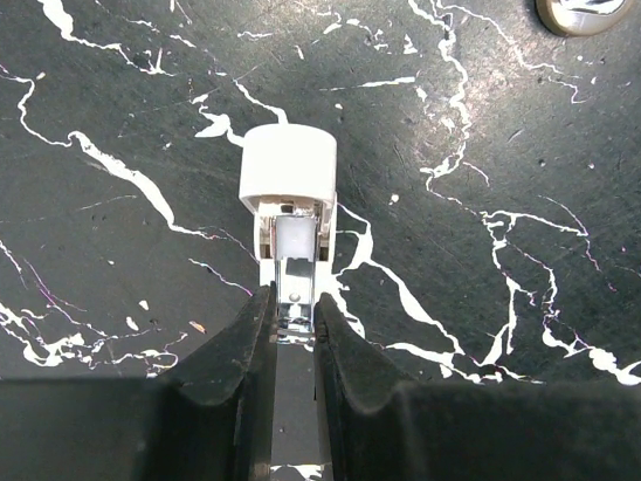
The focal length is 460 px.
The depth of the stapler at [287, 178] is 9.6 centimeters.
Depth comparison of point [624, 299] and the dark marbled table at [76, 54]: the farther is point [624, 299].
In this photo, of point [536, 146] and point [419, 454], the more distant one is point [536, 146].
Behind point [257, 357], at a greater camera distance, sits point [455, 231], by 8.7 centimeters.
Comparing point [433, 262] and point [264, 445], the more distant object is point [433, 262].
